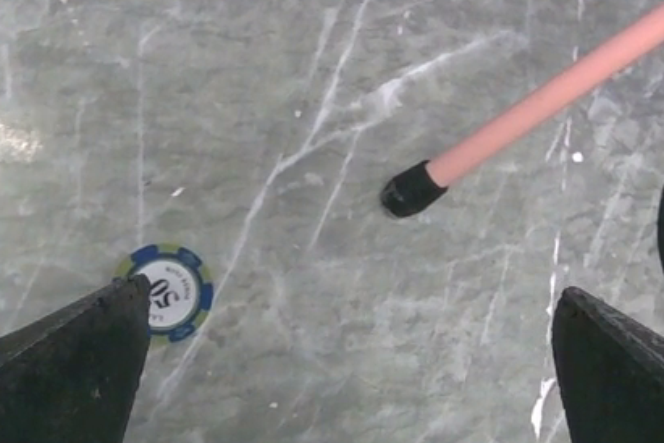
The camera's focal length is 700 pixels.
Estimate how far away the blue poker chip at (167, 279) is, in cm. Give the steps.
Real span ≈ 3.9 cm
Edges: (148, 246), (196, 330)
Span in pixels = √((196 − 148)² + (330 − 246)²) = 97 px
Distance from the camera = focal length × real span ÷ span in pixels = 700 × 3.9 ÷ 97 = 28.1 cm
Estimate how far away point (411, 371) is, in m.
0.331
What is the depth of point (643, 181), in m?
0.408
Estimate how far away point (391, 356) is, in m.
0.326
